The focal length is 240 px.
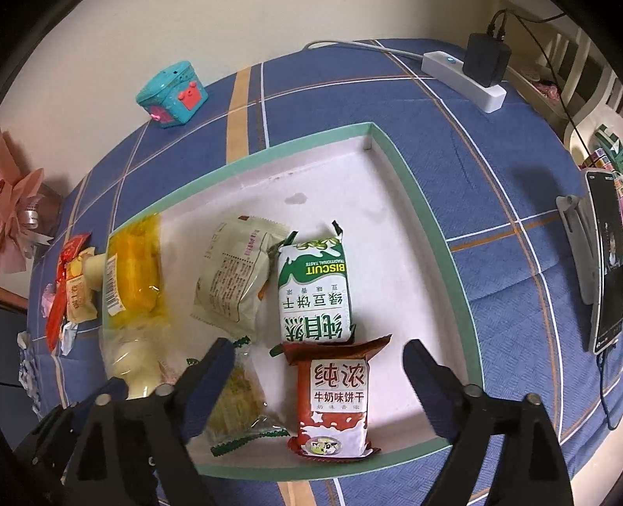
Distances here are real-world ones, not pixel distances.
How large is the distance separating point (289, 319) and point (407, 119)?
0.216m

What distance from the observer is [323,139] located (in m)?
0.181

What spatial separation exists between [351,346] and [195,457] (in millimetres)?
162

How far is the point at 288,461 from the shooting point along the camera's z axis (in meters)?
0.115

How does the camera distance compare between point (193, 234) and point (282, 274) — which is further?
point (193, 234)

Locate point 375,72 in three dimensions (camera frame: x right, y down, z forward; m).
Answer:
(0.081, -0.241, 0.244)

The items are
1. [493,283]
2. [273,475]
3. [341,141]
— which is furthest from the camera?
[341,141]

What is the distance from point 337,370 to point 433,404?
0.060 meters

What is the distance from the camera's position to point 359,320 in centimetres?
14.9

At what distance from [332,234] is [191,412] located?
0.142m

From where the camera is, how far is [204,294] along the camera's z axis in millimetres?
161

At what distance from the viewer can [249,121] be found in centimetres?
24.0

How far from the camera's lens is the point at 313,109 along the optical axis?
0.227 meters

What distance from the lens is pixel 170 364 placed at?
163 mm

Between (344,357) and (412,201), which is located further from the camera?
(412,201)

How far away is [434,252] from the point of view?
0.139 metres

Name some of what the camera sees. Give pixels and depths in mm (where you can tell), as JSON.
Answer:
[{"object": "green biscuit pack", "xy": [314, 288], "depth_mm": 134}, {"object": "stand", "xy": [578, 249]}, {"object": "power strip", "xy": [461, 81]}, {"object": "red-brown milk biscuit pack", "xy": [332, 402], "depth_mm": 112}, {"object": "green-rimmed white tray", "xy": [429, 218], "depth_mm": 137}]

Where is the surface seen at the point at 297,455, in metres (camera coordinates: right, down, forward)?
(-0.010, 0.134, 0.118)
